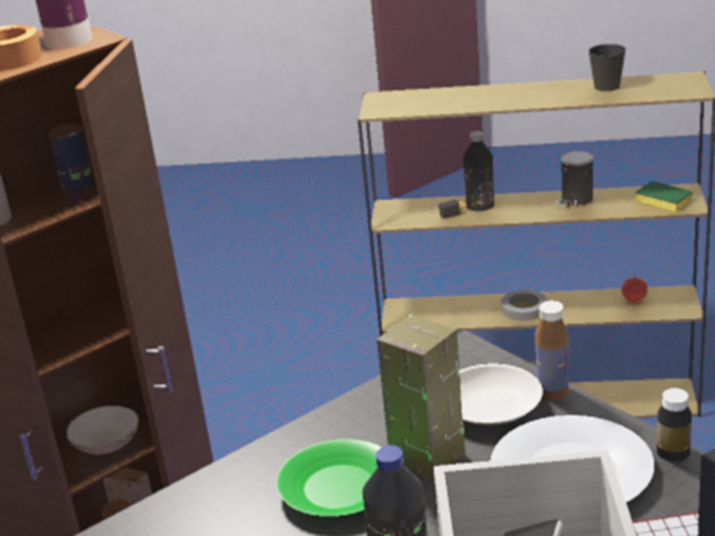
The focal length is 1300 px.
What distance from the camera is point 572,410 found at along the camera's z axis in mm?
1763

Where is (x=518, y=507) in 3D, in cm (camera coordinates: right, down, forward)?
(18.8, 27.9, 150.4)

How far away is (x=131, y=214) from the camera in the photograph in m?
2.445

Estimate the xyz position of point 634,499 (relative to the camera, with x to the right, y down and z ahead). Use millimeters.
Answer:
(340, 285, 1584)

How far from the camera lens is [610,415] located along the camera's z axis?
174.5 cm

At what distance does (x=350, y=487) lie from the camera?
1.654m

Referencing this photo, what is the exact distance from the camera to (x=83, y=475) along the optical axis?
2741 mm

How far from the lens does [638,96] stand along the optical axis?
2874 mm

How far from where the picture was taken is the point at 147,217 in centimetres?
251.9

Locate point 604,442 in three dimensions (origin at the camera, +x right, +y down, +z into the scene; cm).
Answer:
(32.1, 22.7, 167.9)

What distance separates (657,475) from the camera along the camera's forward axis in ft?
5.322

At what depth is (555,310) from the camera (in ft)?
5.694
